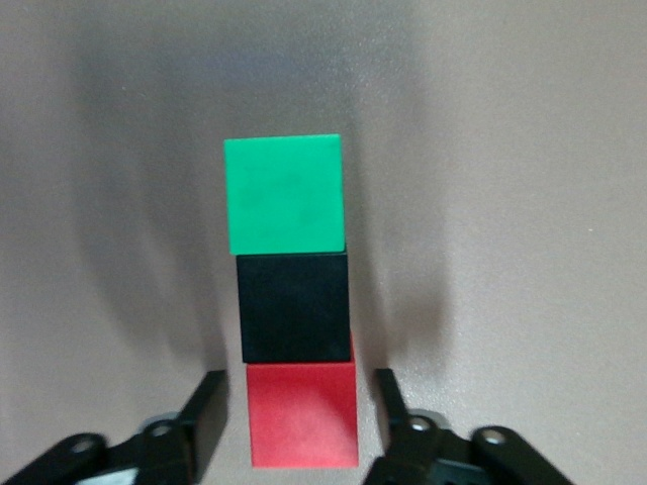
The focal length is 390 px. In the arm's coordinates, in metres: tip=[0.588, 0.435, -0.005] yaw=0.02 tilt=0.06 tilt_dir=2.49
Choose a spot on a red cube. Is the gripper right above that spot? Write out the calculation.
Red cube: at (302, 413)
Spot straight below the gripper: (300, 386)
Gap right in the picture ≈ 0.005 m
Gap up in the picture ≈ 0.013 m, after correcting for the viewing angle (in raw pixels, the point is below the landing spot)
Picture right, in the arm's axes = (cos(yaw), sin(yaw)) = (cos(0.02), sin(0.02)) = (1.000, 0.020)
Picture up, in the arm's axes = (-sin(yaw), cos(yaw)) = (-0.020, 1.000)
Move = gap right * picture right + gap up * picture up = 0.005 * (1.000, 0.020) + 0.013 * (-0.020, 1.000) = (0.005, 0.013) m
Target = tip + move = (0.588, 0.435) + (0.005, 0.013) = (0.593, 0.448) m
Length of the move = sqrt(0.005^2 + 0.013^2) = 0.014 m
Lined up (within 0.02 m)? 0.014 < 0.02, so yes
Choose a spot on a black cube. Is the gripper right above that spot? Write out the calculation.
Black cube: at (294, 306)
Spot straight below the gripper: (300, 386)
Gap right in the picture ≈ 0.004 m
Gap up in the picture ≈ 0.046 m
Picture right, in the arm's axes = (cos(yaw), sin(yaw)) = (cos(0.02), sin(0.02)) = (1.000, 0.020)
Picture up, in the arm's axes = (-sin(yaw), cos(yaw)) = (-0.020, 1.000)
Move = gap right * picture right + gap up * picture up = 0.004 * (1.000, 0.020) + 0.046 * (-0.020, 1.000) = (0.003, 0.046) m
Target = tip + move = (0.588, 0.435) + (0.003, 0.046) = (0.591, 0.481) m
Length of the move = sqrt(0.003^2 + 0.046^2) = 0.046 m
Lined up (within 0.02 m)? 0.046 >= 0.02, so no
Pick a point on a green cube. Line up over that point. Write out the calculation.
Green cube: at (284, 194)
Spot straight below the gripper: (300, 386)
Gap right in the picture ≈ 0.002 m
Gap up in the picture ≈ 0.078 m
Picture right, in the arm's axes = (cos(yaw), sin(yaw)) = (cos(0.02), sin(0.02)) = (1.000, 0.020)
Picture up, in the arm's axes = (-sin(yaw), cos(yaw)) = (-0.020, 1.000)
Move = gap right * picture right + gap up * picture up = 0.002 * (1.000, 0.020) + 0.078 * (-0.020, 1.000) = (0.000, 0.078) m
Target = tip + move = (0.588, 0.435) + (0.000, 0.078) = (0.588, 0.513) m
Length of the move = sqrt(0.000^2 + 0.078^2) = 0.078 m
Already lined up (within 0.02 m)? 0.078 >= 0.02, so no
